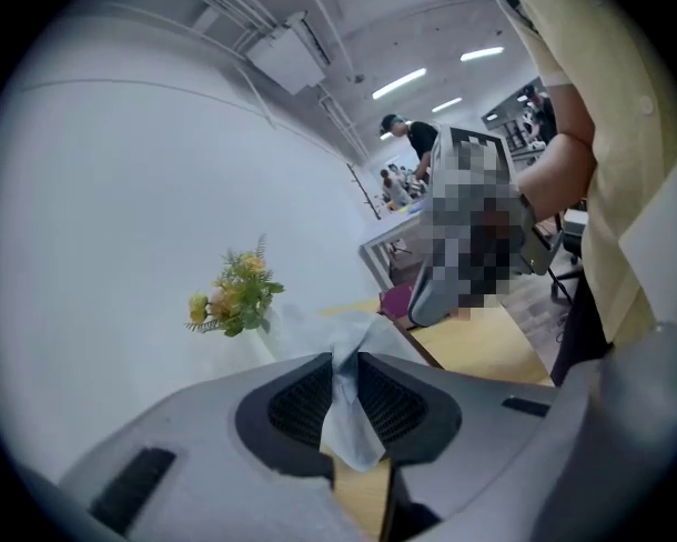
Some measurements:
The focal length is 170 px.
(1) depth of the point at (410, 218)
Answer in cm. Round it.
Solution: About 128 centimetres from the camera.
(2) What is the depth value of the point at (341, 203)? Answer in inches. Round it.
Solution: It's roughly 64 inches from the lens.
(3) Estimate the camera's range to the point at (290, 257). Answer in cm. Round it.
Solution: I'd estimate 71 centimetres.
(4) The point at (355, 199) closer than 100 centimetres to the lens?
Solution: no
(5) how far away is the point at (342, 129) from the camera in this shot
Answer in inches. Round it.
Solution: Close to 113 inches.
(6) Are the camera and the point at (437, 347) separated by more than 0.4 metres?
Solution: no
